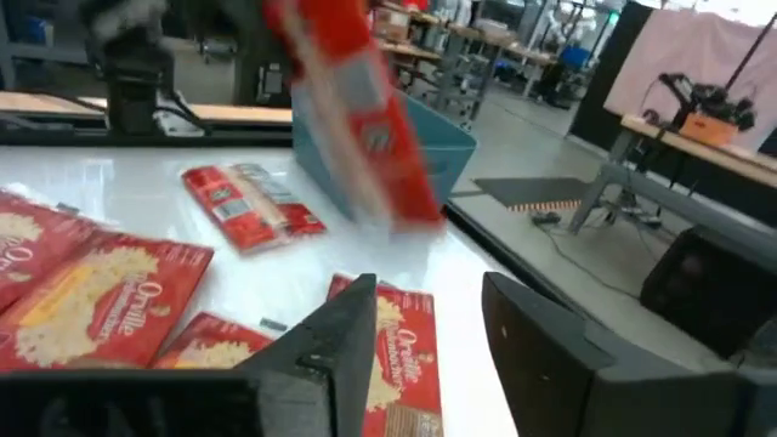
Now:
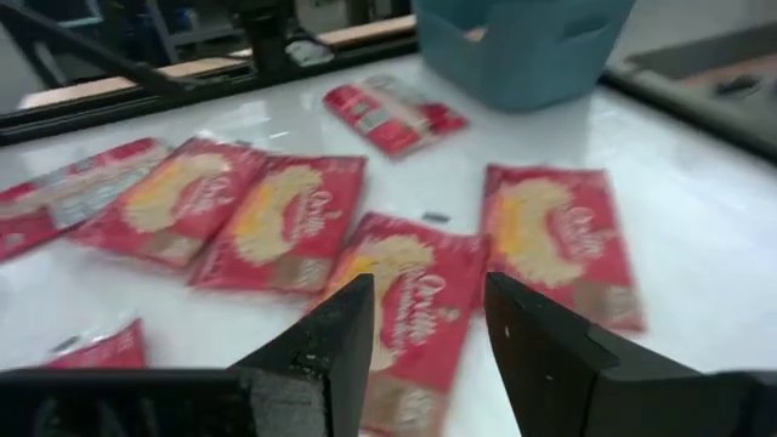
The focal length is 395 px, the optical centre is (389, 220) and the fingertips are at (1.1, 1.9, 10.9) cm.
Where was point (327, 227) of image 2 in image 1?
[147, 326]
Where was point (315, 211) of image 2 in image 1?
[137, 305]
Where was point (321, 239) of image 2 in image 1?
[136, 340]
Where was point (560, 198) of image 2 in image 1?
[392, 318]
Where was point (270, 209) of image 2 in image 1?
[79, 296]
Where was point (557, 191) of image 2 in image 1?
[391, 311]
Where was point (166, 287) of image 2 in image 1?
out of view
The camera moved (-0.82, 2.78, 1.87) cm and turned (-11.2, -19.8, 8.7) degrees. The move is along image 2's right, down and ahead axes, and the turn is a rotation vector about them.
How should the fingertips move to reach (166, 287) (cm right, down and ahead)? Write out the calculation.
Same point in image 1: out of view, so can't triangulate
Depth ~ 29.3 cm
Right of the camera ~ -16.7 cm
Down from the camera ~ 5.0 cm
From the fingertips = (right, down, depth) - fingertips = (-16.7, 5.0, 29.3) - (1.1, 1.9, 10.9) = (-17.8, 3.1, 18.4) cm
Between the fingers? no
